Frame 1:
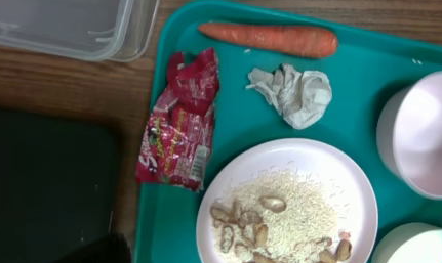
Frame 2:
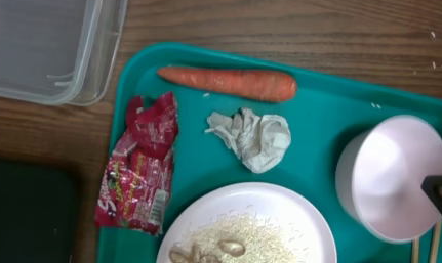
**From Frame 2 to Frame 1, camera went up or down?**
Down.

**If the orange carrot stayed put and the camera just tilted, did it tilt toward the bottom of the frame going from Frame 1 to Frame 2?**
No.

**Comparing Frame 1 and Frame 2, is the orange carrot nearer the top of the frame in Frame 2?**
No.

